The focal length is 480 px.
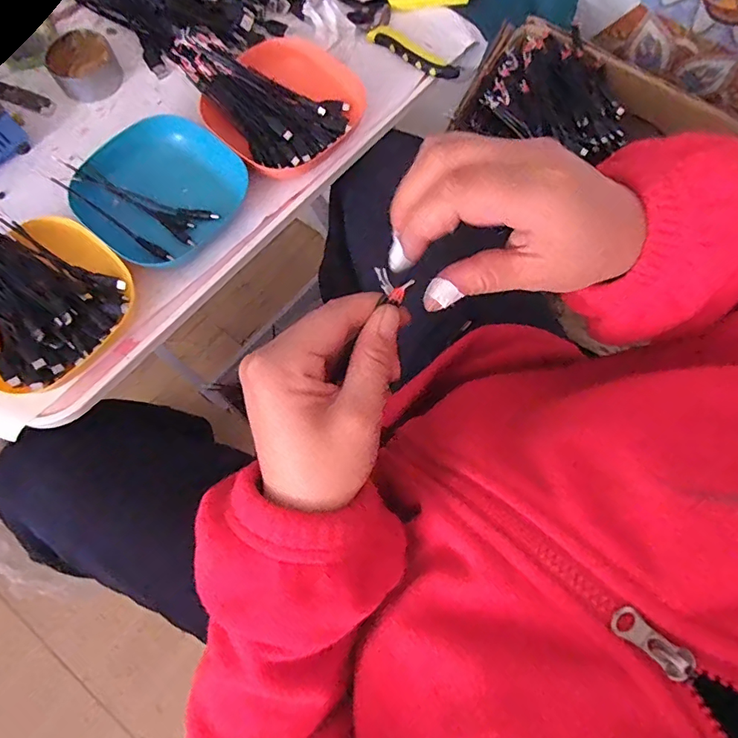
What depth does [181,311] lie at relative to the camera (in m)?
0.431

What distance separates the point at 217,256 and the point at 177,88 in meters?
0.199

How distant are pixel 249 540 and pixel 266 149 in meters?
0.355

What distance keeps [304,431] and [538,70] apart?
0.544 metres

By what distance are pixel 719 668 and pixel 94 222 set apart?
1.631 ft

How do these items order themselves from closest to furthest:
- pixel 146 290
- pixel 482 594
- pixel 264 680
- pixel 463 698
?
1. pixel 463 698
2. pixel 482 594
3. pixel 264 680
4. pixel 146 290

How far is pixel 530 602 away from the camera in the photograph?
0.194 meters

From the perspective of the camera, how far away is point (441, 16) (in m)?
0.514

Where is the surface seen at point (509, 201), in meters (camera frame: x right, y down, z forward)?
(0.059, -0.071, 0.204)

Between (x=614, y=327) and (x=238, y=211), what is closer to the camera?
(x=614, y=327)

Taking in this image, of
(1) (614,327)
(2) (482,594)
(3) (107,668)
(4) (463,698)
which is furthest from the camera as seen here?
(3) (107,668)

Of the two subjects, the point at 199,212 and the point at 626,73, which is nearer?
the point at 199,212

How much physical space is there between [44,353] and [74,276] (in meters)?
0.075

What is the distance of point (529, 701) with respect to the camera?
0.560 feet

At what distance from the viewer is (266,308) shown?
40.14 inches

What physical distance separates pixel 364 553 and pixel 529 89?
536 mm

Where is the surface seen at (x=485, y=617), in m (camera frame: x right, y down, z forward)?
(0.047, 0.101, 0.197)

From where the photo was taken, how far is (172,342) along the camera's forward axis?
2.940 ft

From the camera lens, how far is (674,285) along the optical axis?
0.246 meters

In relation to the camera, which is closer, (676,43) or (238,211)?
(238,211)

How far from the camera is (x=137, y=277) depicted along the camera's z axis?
406 mm

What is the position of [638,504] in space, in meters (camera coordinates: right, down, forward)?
(0.109, 0.055, 0.195)

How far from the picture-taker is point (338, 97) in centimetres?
47.3
